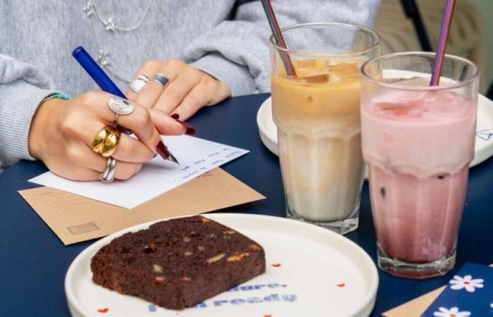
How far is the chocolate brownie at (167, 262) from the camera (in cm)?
85.8
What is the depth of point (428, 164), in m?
0.86
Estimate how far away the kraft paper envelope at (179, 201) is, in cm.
100.7
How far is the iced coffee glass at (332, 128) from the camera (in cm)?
93.5
